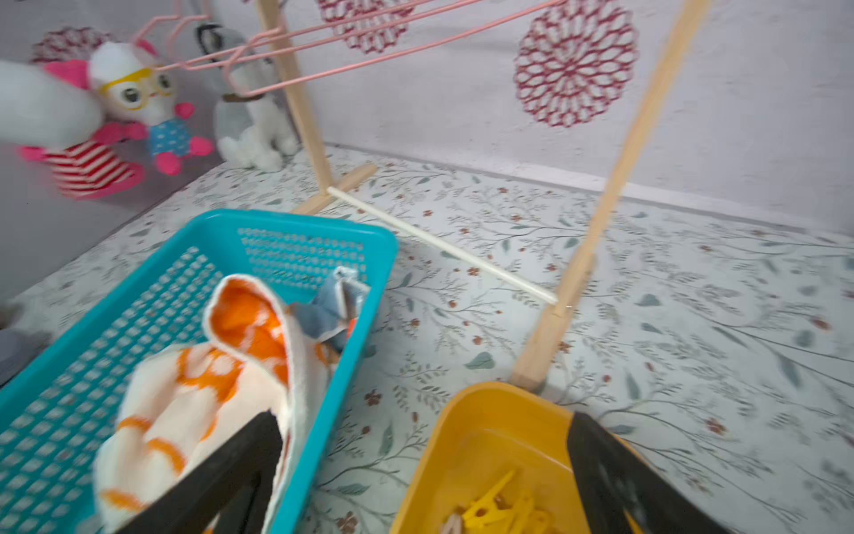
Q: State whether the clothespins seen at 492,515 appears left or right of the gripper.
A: Right.
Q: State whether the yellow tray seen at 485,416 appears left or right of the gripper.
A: Right.
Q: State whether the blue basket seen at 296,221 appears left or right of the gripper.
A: Left.
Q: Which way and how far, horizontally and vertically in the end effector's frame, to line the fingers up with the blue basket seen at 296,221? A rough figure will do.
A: 15 cm left, then 3 cm down.
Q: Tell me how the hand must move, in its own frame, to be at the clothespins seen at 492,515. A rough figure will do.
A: 5 cm right, then 19 cm down, then 7 cm forward.
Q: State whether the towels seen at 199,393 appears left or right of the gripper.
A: Left.
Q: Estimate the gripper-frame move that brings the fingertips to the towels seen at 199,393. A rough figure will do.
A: 17 cm left, then 10 cm down, then 10 cm forward.
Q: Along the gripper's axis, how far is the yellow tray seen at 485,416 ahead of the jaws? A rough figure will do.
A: ~12 cm.
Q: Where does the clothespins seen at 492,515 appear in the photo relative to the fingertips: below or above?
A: Below.
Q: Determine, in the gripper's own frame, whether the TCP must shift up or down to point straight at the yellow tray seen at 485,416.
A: Down.
